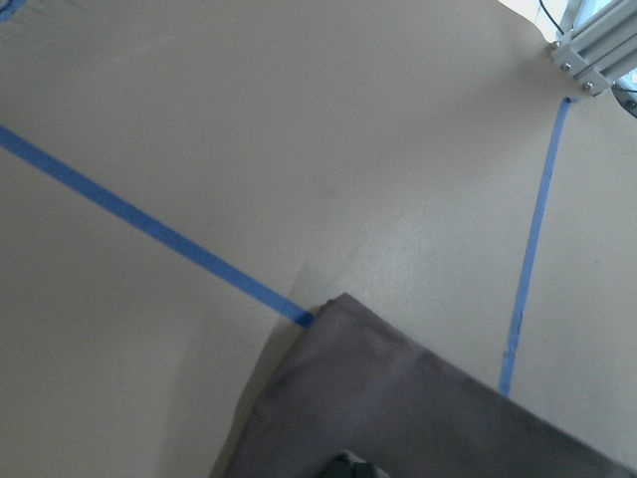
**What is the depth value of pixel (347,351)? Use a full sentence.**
Measured from the camera, pixel (347,351) is 29.2 centimeters away.

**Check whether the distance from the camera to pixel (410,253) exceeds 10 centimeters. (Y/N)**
Y

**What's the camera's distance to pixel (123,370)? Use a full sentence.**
Looking through the camera, pixel (123,370) is about 23.7 centimeters away.

